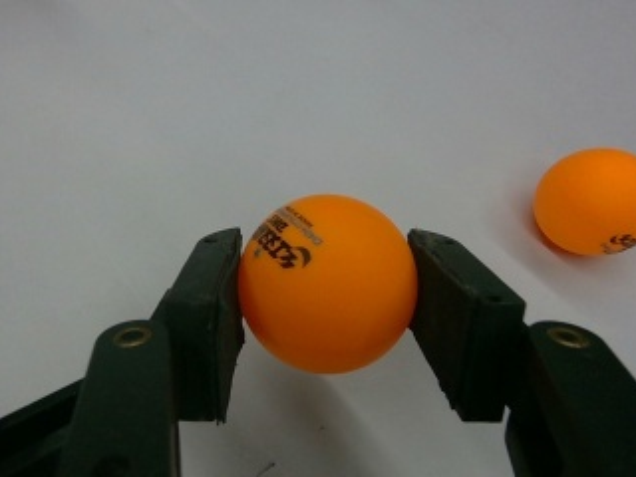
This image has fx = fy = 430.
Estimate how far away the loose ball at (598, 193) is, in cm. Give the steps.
True size ≈ 3.9 cm
Opposite edges: (598, 148), (598, 255)
Size in pixels = 255 - 148 = 107 px
Depth = focal length · true size / size in pixels = 430 · 3.9 / 107 = 15.7 cm
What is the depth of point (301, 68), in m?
0.213
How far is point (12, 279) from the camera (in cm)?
14.4
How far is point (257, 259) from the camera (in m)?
0.072
